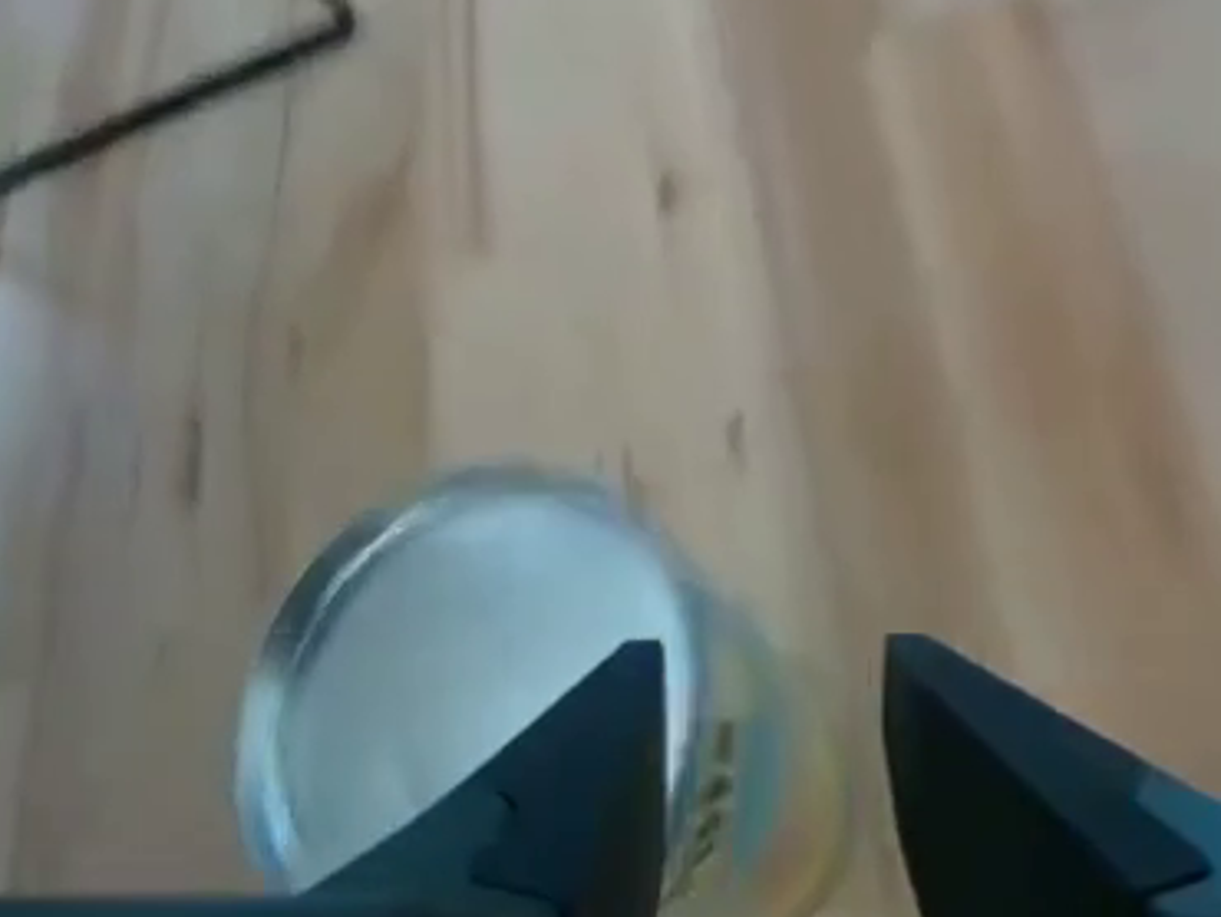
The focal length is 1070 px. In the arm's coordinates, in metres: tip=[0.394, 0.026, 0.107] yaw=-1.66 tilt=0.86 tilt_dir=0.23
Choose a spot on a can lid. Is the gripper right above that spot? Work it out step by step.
Can lid: at (473, 598)
Going straight down, the gripper lands at: (929, 839)
Error right in the picture ≈ -0.047 m
Error up in the picture ≈ 0.023 m
Picture right, in the arm's axes = (cos(yaw), sin(yaw)) = (cos(-1.66), sin(-1.66)) = (-0.089, -0.996)
Picture up, in the arm's axes = (-sin(yaw), cos(yaw)) = (0.996, -0.089)
Move = error right × picture right + error up × picture up = -0.047 × (-0.089, -0.996) + 0.023 × (0.996, -0.089) = (0.027, 0.045) m
New position = tip + move = (0.394, 0.026) + (0.027, 0.045) = (0.421, 0.071) m
Distance to move = √(0.027² + 0.045²) = 0.052 m
Lined up (within 0.02 m)? 0.052 ≥ 0.02, so no
